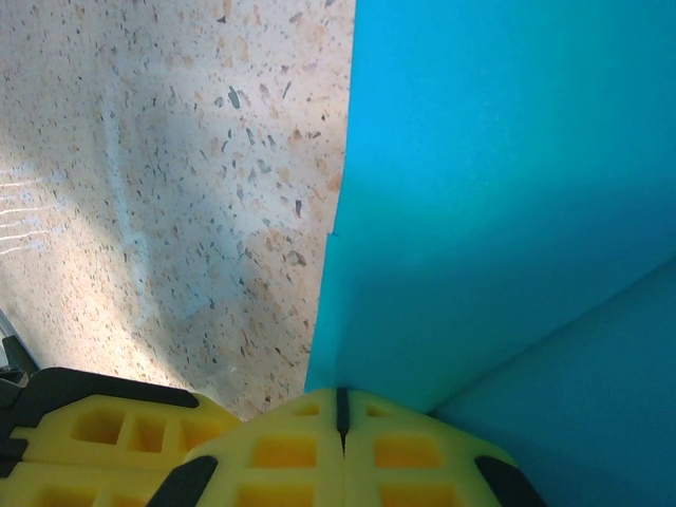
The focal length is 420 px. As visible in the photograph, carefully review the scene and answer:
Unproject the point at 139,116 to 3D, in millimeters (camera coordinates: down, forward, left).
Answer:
(-42, 123, 60)

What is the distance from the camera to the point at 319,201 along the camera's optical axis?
0.084 meters

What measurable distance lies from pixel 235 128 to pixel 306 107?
0.024m

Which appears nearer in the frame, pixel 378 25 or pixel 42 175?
pixel 378 25

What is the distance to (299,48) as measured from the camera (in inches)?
3.01

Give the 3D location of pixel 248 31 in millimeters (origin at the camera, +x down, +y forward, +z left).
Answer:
(-46, 84, 19)

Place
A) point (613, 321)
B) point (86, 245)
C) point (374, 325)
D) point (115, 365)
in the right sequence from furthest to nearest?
point (115, 365)
point (86, 245)
point (374, 325)
point (613, 321)

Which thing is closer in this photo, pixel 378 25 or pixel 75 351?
pixel 378 25

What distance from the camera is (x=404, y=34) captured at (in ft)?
0.200

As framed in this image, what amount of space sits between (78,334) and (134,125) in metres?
0.168

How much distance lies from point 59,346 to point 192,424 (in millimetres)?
236

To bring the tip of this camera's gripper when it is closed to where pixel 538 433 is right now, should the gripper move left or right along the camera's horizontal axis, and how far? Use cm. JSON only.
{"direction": "right", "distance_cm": 2.9}

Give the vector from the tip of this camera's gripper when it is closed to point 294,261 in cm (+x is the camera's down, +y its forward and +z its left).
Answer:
(-3.4, 0.1, 1.2)

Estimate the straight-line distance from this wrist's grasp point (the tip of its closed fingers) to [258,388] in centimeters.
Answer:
3.7

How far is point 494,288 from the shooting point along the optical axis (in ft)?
0.200

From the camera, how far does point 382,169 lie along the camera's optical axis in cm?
6.9

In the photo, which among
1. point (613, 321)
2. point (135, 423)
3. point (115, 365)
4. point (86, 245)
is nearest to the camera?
point (613, 321)

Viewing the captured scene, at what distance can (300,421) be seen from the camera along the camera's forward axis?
74 millimetres

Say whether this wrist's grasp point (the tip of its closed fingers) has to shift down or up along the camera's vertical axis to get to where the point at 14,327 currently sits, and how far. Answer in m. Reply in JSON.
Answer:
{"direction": "down", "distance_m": 0.033}

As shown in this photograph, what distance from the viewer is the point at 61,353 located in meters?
0.286

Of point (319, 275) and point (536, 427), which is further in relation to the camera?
point (319, 275)

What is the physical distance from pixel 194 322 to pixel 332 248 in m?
0.073

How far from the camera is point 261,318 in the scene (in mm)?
109

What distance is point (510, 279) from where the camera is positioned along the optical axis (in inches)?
2.32

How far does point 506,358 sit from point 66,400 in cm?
9.9

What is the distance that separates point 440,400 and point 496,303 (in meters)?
0.023

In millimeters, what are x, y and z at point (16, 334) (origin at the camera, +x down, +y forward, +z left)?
(74, 397, 314)
